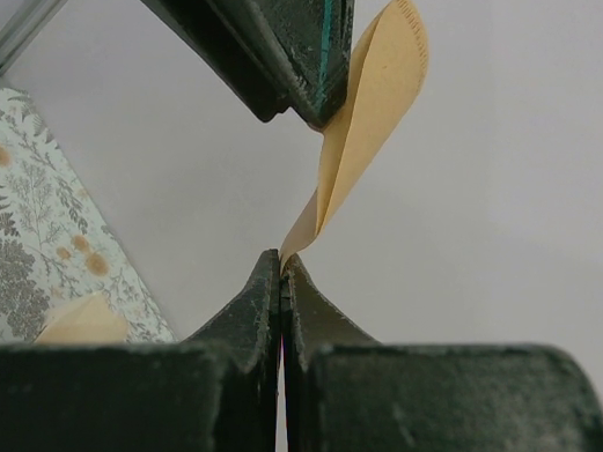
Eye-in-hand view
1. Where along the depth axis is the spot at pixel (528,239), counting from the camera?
~580 mm
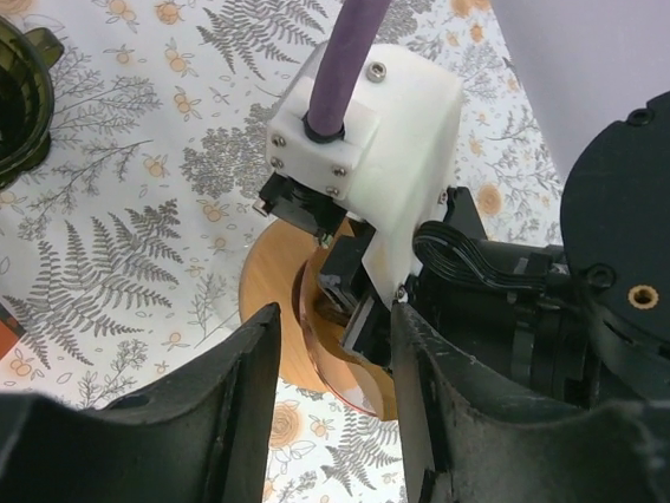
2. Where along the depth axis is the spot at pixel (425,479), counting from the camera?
~88 mm
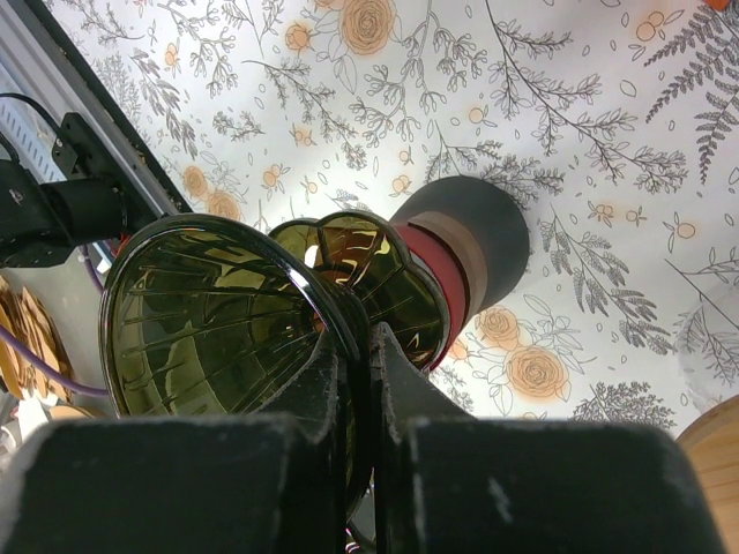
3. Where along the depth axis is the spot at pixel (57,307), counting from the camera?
~589 mm
